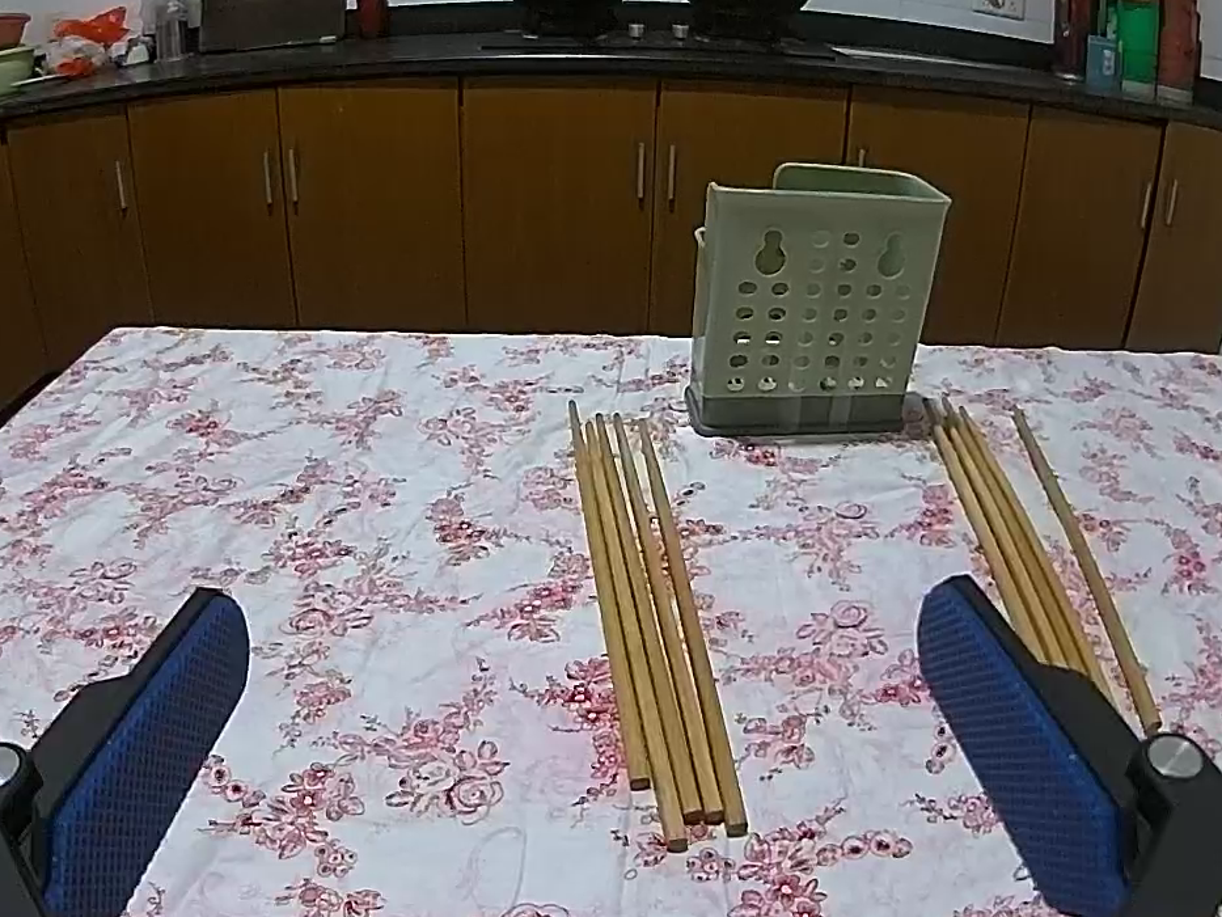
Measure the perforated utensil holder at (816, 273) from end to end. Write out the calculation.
Real size ~ 15.8 cm
Opposite edges: (811, 432), (826, 165)
Size in the image = sqrt((826 - 811)**2 + (432 - 165)**2) = 267 px
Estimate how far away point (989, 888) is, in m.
0.193
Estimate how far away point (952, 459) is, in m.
0.432
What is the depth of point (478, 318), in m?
1.696
